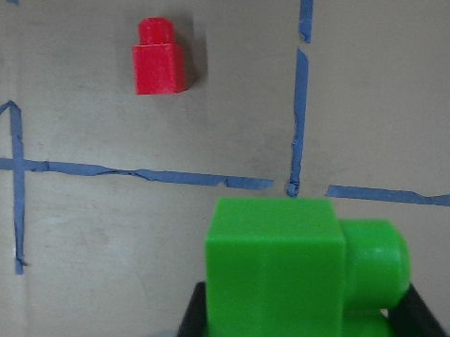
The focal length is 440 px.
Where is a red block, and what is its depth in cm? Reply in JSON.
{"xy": [159, 71], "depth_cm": 33.0}
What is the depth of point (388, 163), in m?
0.362
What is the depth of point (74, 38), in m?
0.360
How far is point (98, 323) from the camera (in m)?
0.403
